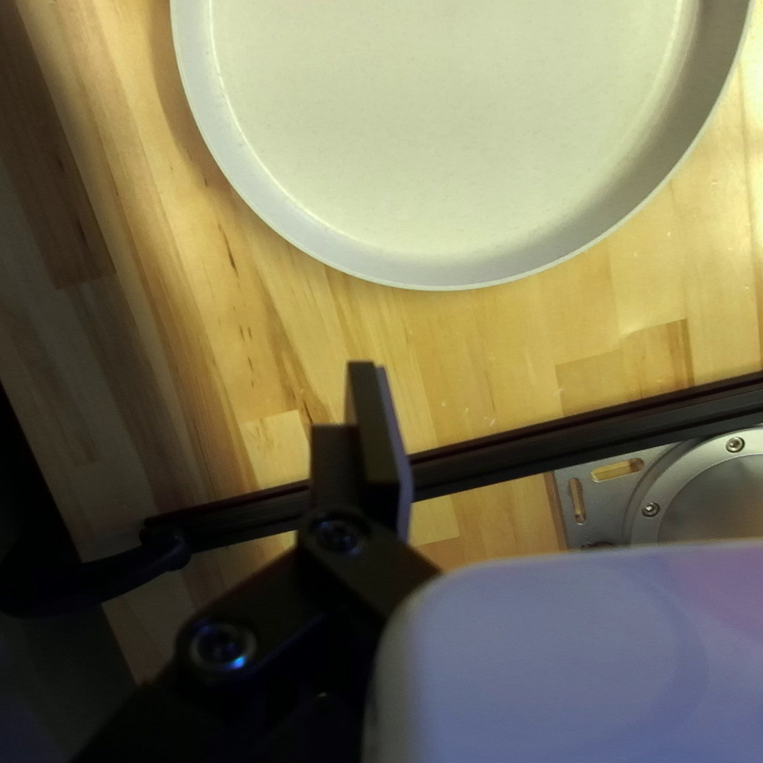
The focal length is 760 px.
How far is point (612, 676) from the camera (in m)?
0.07
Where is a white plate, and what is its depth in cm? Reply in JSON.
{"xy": [446, 130], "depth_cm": 36.1}
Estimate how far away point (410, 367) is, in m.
0.41
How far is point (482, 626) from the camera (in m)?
0.07
